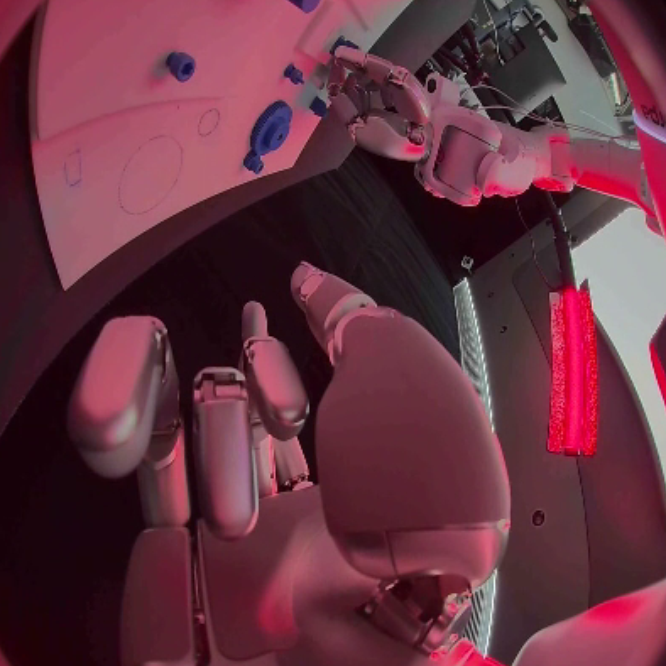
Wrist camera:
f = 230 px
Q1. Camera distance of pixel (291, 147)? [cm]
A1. 33.9 centimeters

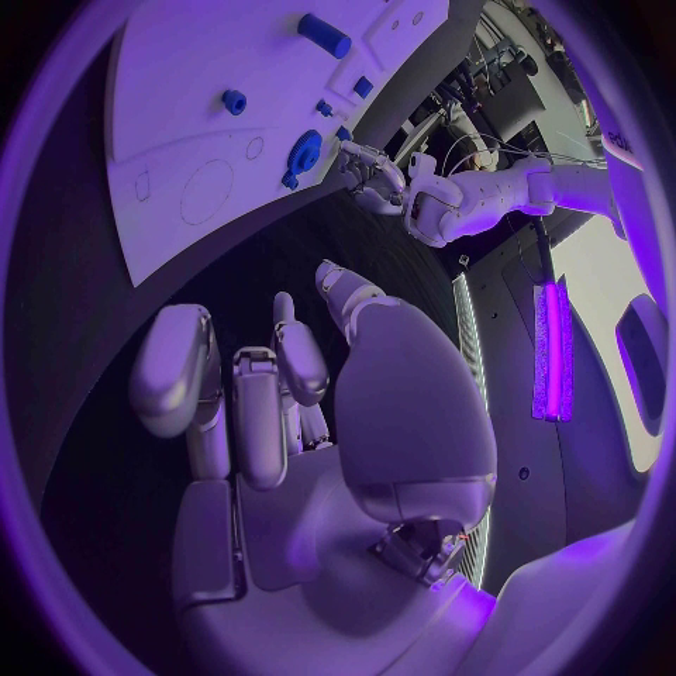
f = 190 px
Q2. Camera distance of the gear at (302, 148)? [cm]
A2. 20.6 centimeters

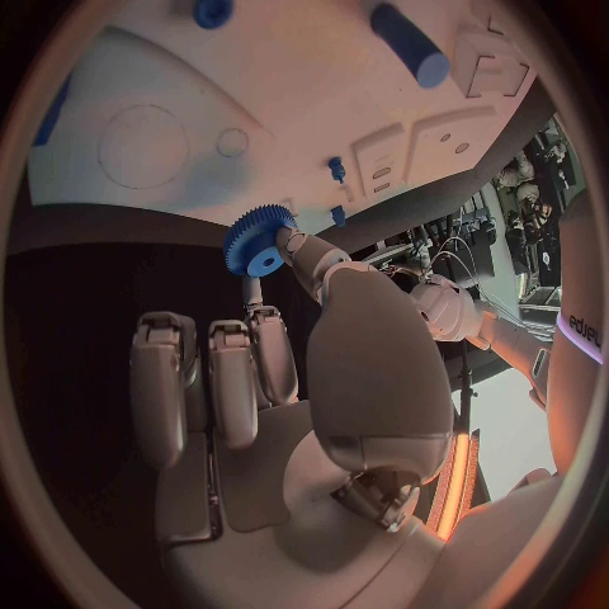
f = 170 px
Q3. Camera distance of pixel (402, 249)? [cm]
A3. 140.9 centimeters

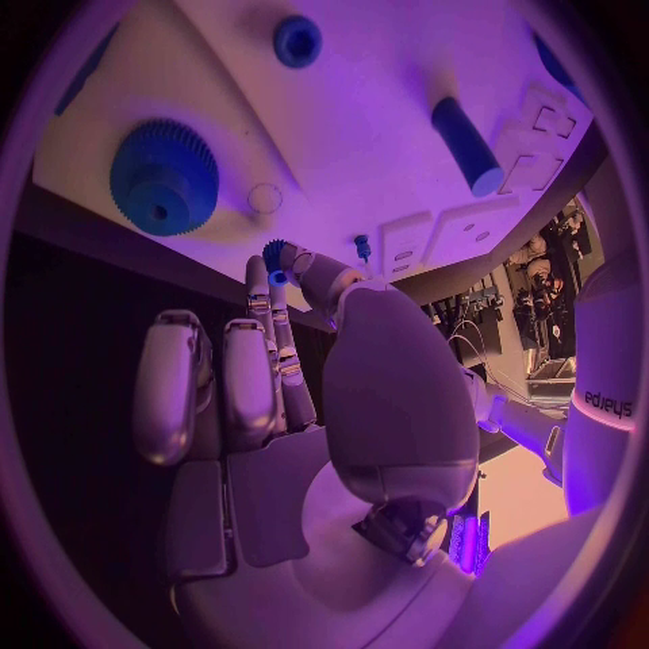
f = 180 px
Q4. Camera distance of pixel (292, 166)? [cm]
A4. 7.9 centimeters

